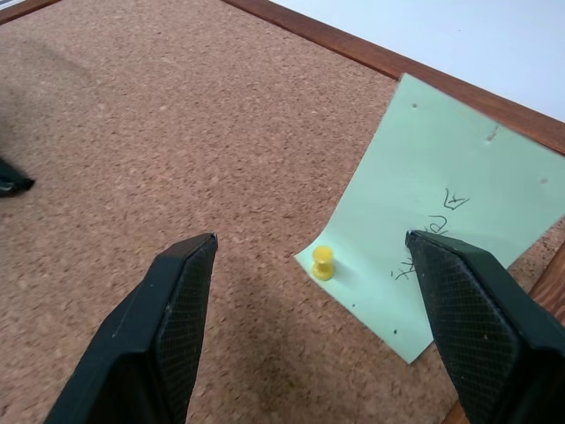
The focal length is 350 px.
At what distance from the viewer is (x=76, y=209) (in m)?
0.149

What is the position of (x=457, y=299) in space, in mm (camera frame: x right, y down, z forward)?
(41, 20, 78)

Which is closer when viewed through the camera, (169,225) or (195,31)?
(169,225)

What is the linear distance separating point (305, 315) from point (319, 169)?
0.066 m

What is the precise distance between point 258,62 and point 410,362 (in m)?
0.175

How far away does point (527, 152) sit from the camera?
0.249 feet

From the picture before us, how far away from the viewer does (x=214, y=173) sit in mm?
156

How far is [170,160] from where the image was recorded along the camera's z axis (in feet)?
0.533

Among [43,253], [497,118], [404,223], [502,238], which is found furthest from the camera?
[497,118]

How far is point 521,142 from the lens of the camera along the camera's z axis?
76 mm

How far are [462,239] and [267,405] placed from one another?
73 millimetres

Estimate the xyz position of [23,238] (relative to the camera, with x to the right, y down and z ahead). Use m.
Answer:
(-0.106, 0.011, 0.143)

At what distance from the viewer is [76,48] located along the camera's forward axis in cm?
22.9

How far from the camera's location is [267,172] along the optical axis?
15.4cm

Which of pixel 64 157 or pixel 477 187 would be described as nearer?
pixel 477 187

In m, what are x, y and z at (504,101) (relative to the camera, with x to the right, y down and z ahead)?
(0.111, -0.054, 0.168)

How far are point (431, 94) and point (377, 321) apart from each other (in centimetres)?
7.1

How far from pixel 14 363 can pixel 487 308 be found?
0.461 feet

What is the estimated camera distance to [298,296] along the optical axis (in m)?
0.121

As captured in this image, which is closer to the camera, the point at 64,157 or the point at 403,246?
the point at 403,246

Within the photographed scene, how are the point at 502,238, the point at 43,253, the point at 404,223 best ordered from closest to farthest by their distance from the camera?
1. the point at 502,238
2. the point at 404,223
3. the point at 43,253

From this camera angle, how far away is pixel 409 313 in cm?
11.3

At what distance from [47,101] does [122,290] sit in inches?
5.47
